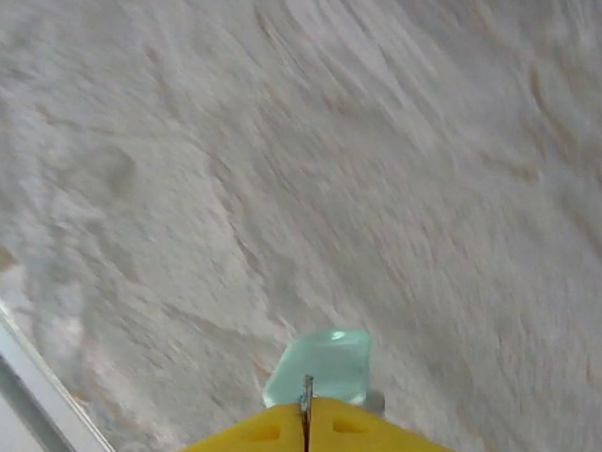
If I'm looking through this camera, how far away is the table at pixel [475, 174]? (Unit: centimetres) Digits only. 22.6
From the table at pixel [475, 174], how far is point [578, 351]? (Unit: centimetres) Digits only. 8.0
How far off is point [508, 313] from whoever took this picture? (Unit: centimetres) Digits only. 20.8
camera to point [531, 313] distance pls
(Unit: centimetres) Digits only. 20.7
